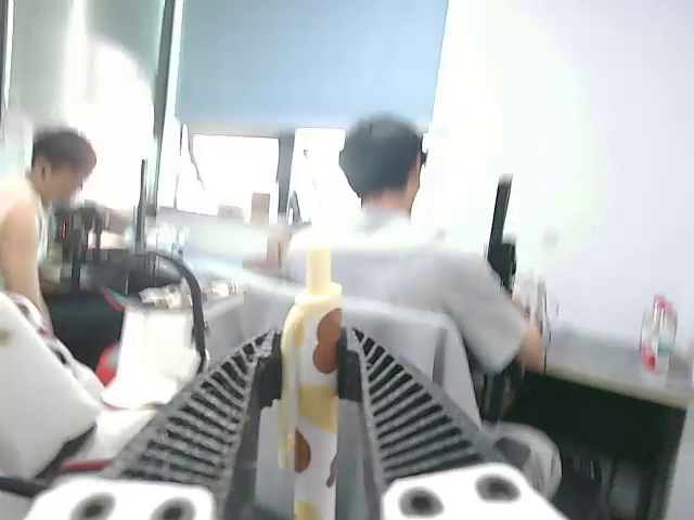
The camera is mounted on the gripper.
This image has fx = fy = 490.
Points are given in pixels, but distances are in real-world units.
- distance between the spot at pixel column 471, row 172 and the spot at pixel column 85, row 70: 213.6 cm
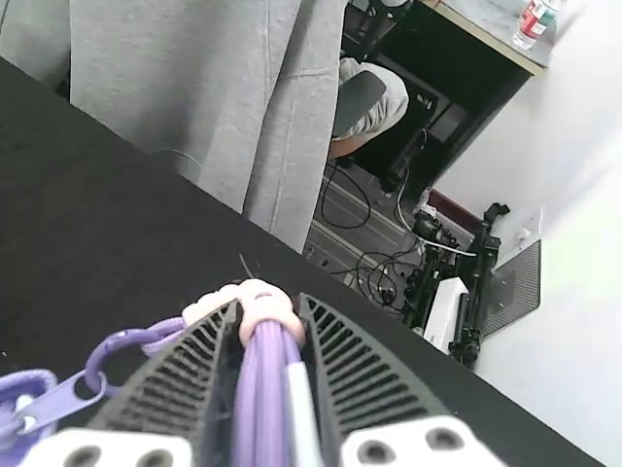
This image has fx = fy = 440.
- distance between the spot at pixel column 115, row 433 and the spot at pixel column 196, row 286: 30.7 cm
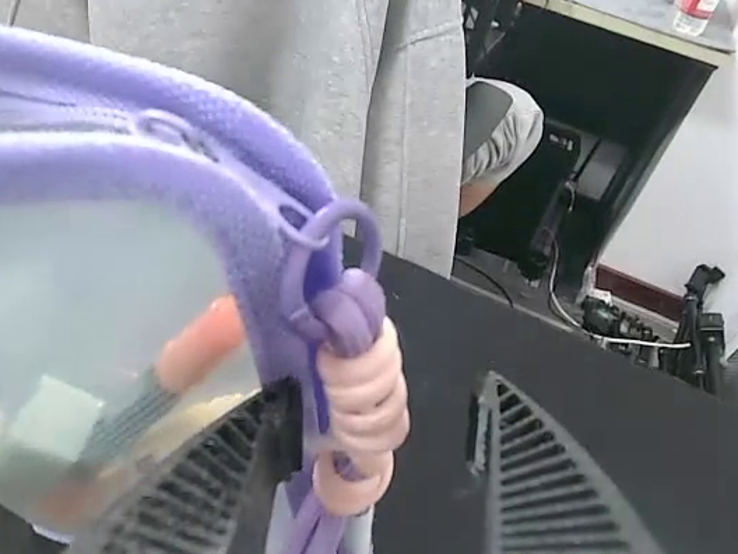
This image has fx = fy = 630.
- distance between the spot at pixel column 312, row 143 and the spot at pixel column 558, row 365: 25.8 cm
